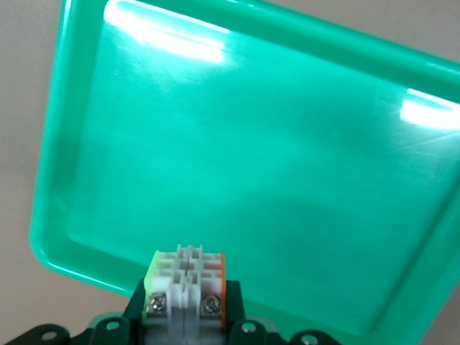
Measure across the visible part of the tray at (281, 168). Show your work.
Physical span ≈ 20.8 cm
Opposite edges: (227, 268), (308, 17)
Apparent span = √((308 - 227)² + (268 - 17)²) = 264 px
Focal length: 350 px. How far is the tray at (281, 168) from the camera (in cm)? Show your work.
Distance from the camera = focal length × physical span / apparent span = 350 × 20.8 / 264 = 27.6 cm
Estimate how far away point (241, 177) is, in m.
0.283
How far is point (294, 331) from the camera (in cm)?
30.8
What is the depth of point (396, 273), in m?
0.295
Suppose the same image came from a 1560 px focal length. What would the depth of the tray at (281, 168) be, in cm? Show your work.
Distance from the camera = focal length × physical span / apparent span = 1560 × 20.8 / 264 = 122.9 cm
